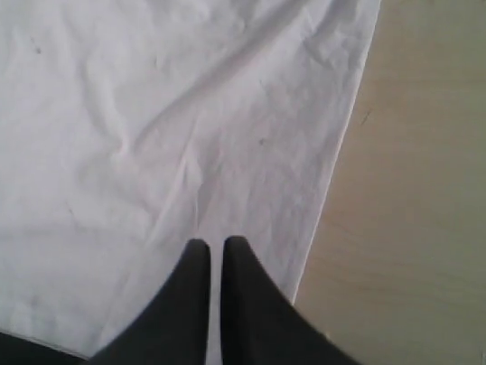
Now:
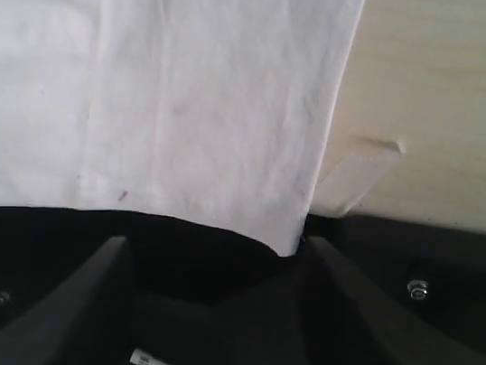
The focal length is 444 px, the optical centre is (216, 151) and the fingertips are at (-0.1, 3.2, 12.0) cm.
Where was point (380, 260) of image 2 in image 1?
out of view
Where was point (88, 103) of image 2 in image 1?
[130, 272]
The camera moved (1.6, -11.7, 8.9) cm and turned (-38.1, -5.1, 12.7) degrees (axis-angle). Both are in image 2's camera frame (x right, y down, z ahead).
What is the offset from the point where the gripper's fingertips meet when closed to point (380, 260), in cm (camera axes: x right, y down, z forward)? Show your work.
In image 1: out of view, so can't triangulate
Depth by eye ≈ 20.7 cm
Right of the camera = (x - centre x) × depth / focal length = (380 - 216) × 20.7 / 444 = 7.6 cm
Down from the camera = (y - centre y) × depth / focal length = (260 - 151) × 20.7 / 444 = 5.1 cm
Offset = (right, down, depth) - fingertips = (7.6, 5.1, 20.7) - (-0.1, 3.2, 12.0) = (7.7, 1.9, 8.7) cm
Between the fingers? no
